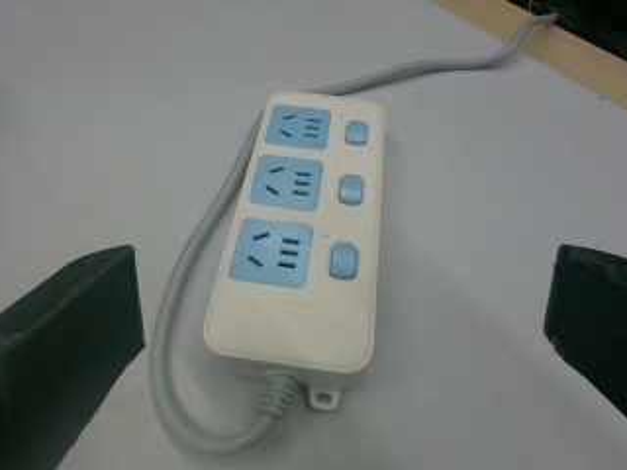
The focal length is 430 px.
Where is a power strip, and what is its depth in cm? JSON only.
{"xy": [289, 320], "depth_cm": 17.3}
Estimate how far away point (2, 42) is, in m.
0.330
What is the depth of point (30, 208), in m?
0.240
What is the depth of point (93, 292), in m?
0.075
